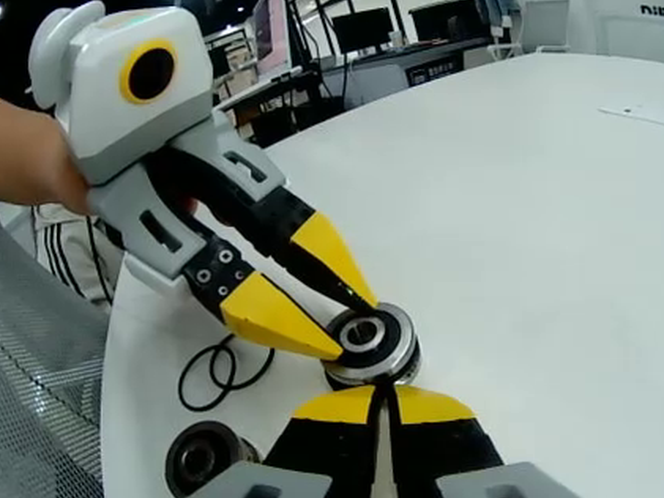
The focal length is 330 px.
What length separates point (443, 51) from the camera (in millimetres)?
1749

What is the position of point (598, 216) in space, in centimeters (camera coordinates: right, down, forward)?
(16.4, -1.8, 15.9)

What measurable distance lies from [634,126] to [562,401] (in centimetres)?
33.5

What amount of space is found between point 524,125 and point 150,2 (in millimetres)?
4307

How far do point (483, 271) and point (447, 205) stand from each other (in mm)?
80

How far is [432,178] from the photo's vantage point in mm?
274

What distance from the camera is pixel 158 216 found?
0.431 ft

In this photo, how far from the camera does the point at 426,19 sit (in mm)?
2437

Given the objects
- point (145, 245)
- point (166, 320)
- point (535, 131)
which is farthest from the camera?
point (535, 131)

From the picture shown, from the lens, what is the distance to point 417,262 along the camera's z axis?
192mm

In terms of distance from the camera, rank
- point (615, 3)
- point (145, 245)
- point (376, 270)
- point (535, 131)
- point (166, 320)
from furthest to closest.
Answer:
1. point (615, 3)
2. point (535, 131)
3. point (166, 320)
4. point (376, 270)
5. point (145, 245)

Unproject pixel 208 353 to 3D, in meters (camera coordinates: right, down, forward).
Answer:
(-0.076, 0.064, 0.188)

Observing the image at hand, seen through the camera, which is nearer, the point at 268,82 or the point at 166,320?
the point at 166,320

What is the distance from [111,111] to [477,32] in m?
2.50

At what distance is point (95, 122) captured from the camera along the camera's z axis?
10.2cm

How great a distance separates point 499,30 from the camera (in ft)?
5.45

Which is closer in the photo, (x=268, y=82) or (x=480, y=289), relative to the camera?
(x=480, y=289)

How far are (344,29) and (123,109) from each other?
2.51m

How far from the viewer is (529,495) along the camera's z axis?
0.140ft

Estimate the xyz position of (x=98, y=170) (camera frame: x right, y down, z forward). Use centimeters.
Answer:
(-10.3, -3.1, 11.7)

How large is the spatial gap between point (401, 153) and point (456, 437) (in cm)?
31.8

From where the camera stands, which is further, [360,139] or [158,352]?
[360,139]

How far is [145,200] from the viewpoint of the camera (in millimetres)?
132
